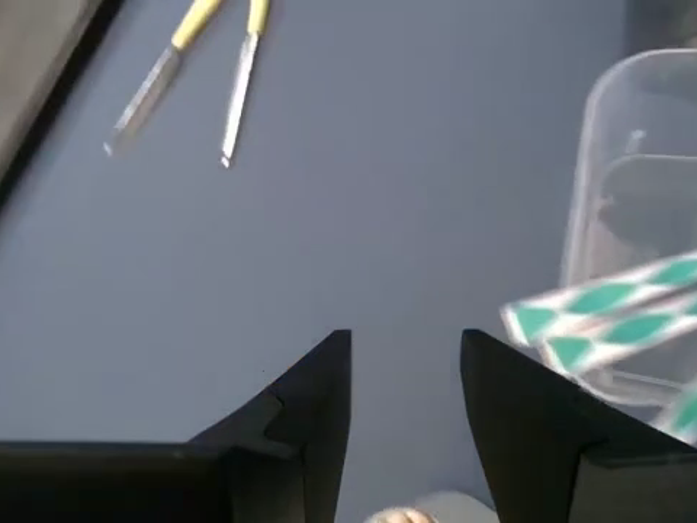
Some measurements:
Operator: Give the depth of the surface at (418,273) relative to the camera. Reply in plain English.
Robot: In camera coordinates, the surface at (418,273) has a depth of 28.4 cm.
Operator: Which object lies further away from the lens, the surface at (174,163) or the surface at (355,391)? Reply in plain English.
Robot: Of the surface at (174,163) and the surface at (355,391), the more distant from the viewpoint is the surface at (174,163).
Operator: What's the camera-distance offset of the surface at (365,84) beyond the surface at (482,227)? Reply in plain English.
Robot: Depth-wise, the surface at (365,84) exceeds the surface at (482,227) by 4.9 cm.
